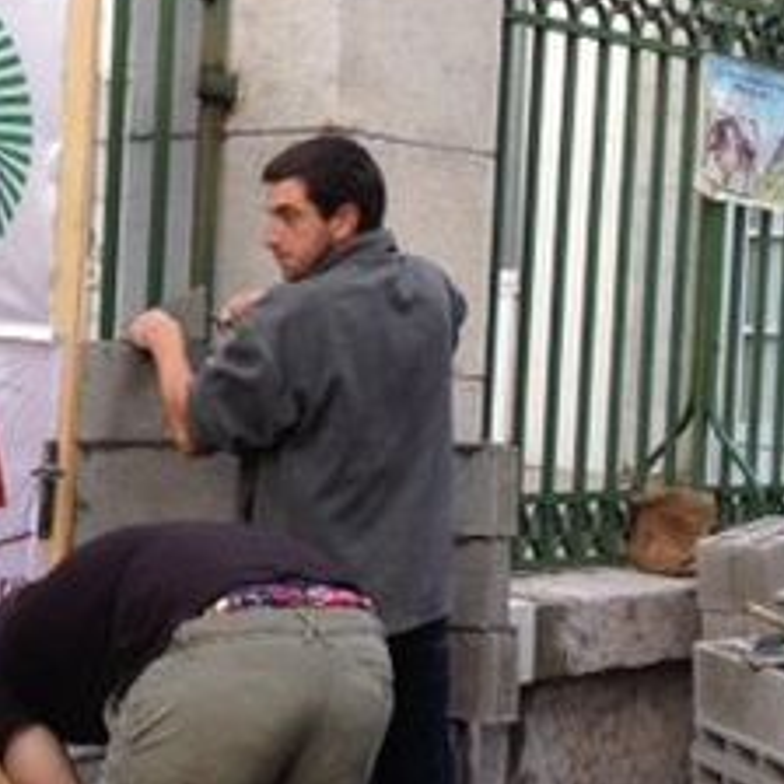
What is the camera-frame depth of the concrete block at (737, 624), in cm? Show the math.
Edge pixels: (700, 626), (775, 626)
Actual size parallel to the image plane ≈ 21.3 cm
Size in pixels = 775 - 700 = 75 px
Focal length ≈ 2210 px
Distance from the camera = focal length * actual size / size in pixels = 2210 * 21.3 / 75 = 627.6 cm
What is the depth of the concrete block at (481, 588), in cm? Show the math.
Edge pixels: (483, 537), (479, 627)
Actual size parallel to the image plane ≈ 22.7 cm
Size in pixels = sqrt((483 - 479)^2 + (627 - 537)^2) = 90 px
Distance from the camera = focal length * actual size / size in pixels = 2210 * 22.7 / 90 = 557.4 cm
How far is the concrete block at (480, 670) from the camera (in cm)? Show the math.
Edge pixels: (484, 628), (484, 725)
Actual size parallel to the image plane ≈ 24.4 cm
Size in pixels = 725 - 628 = 97 px
Distance from the camera = focal length * actual size / size in pixels = 2210 * 24.4 / 97 = 555.9 cm
